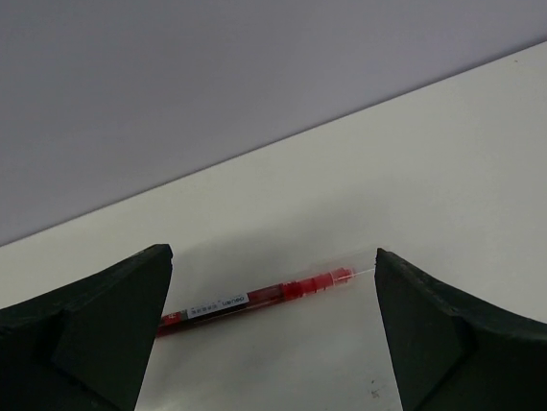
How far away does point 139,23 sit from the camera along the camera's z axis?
0.377 feet

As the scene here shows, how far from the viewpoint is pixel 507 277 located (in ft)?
0.689

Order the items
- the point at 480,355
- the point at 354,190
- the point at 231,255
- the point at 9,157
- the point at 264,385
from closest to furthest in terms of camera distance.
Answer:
the point at 480,355
the point at 9,157
the point at 264,385
the point at 231,255
the point at 354,190

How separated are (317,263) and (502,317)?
123mm

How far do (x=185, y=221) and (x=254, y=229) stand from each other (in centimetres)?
3.6

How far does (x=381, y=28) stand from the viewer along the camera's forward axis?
0.582 ft

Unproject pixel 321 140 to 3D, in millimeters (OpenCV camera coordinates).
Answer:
(29, -39, 228)

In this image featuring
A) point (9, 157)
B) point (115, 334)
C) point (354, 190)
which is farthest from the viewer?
point (354, 190)

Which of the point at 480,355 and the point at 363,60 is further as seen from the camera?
the point at 363,60

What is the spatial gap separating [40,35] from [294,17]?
8.5 centimetres

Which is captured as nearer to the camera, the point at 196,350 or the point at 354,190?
the point at 196,350

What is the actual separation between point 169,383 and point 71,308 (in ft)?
0.332

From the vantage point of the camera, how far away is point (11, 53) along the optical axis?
10.4 centimetres

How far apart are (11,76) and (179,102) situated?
5.9cm

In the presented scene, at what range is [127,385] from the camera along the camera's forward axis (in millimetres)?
112

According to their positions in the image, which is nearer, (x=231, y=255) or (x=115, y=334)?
(x=115, y=334)

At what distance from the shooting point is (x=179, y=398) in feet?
0.549

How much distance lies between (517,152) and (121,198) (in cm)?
24.9

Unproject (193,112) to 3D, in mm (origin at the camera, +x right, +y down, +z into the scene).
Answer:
(-35, -40, 166)

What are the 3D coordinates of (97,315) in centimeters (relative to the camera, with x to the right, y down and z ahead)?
(-4.4, 2.8, 9.5)

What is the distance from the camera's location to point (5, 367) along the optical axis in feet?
0.213

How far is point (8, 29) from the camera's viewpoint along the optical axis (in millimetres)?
99

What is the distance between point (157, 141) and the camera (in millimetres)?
172
